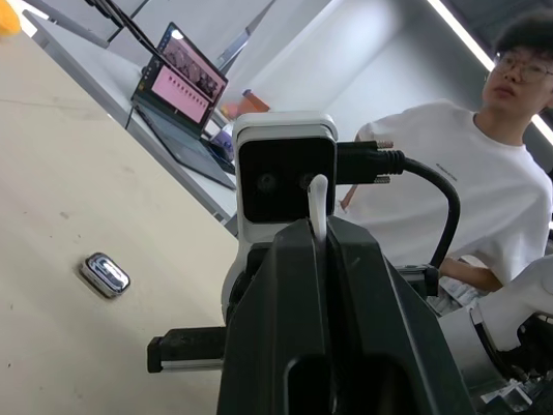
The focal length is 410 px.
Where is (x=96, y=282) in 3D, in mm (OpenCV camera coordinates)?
(-130, 53, 297)

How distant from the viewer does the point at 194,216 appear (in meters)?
0.563

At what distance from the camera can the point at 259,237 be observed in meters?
0.184

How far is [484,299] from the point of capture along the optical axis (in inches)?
12.51

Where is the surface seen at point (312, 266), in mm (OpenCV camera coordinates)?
(6, 10, 70)

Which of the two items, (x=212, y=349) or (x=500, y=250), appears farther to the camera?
(x=500, y=250)

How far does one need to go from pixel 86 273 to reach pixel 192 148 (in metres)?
0.846

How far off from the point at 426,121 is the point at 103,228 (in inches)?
30.96

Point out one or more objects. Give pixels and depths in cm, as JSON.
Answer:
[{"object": "seated person", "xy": [477, 197], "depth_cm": 89.7}]

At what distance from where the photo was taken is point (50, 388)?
211 millimetres

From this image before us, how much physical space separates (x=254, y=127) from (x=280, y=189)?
0.028 meters

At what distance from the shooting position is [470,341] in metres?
0.295

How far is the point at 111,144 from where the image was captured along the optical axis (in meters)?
0.525

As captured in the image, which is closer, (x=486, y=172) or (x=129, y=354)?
(x=129, y=354)

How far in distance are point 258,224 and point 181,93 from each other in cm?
105.1

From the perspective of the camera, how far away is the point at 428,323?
6.4 cm

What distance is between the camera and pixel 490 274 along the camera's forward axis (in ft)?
3.036

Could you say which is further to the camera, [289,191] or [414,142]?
[414,142]
